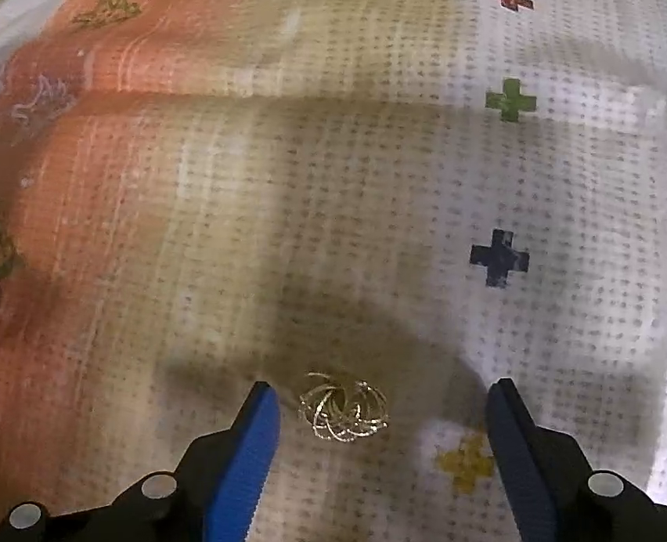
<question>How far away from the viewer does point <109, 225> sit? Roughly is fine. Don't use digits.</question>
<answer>fifteen centimetres</answer>
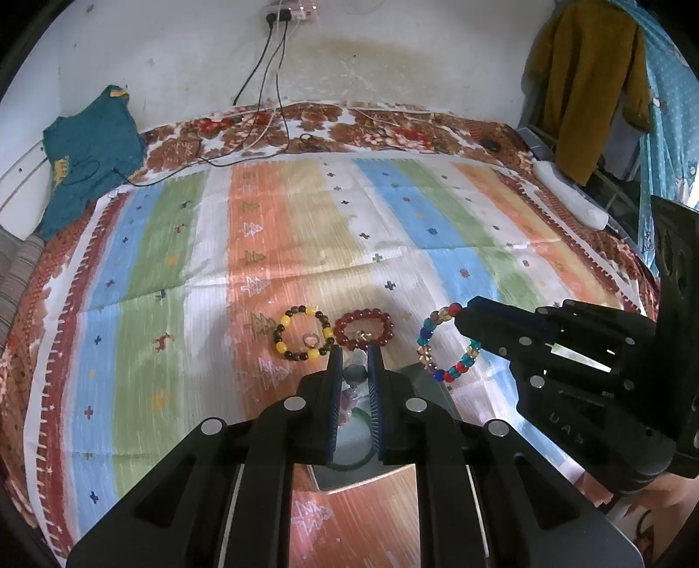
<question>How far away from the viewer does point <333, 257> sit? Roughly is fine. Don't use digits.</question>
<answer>forty-one centimetres</answer>
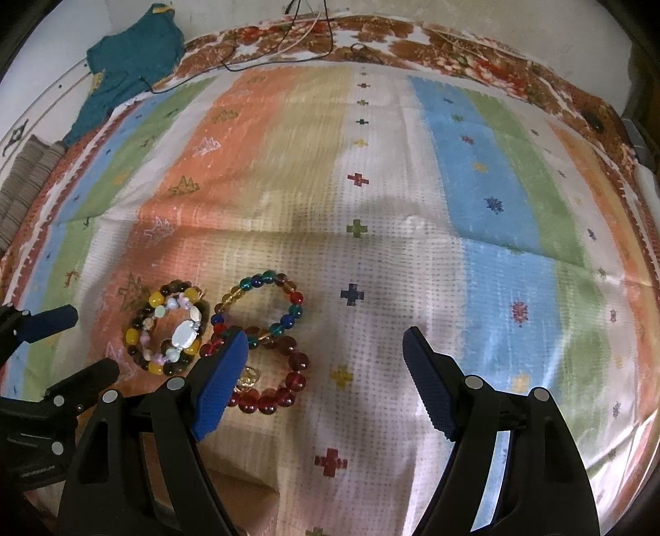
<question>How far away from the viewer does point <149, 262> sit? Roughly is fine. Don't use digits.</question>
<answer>nineteen centimetres</answer>
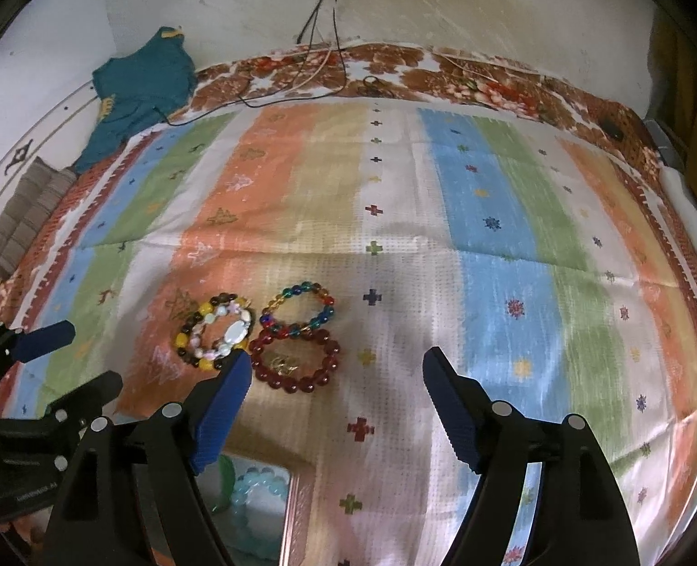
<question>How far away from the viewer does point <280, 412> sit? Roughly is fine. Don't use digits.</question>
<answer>twenty centimetres</answer>
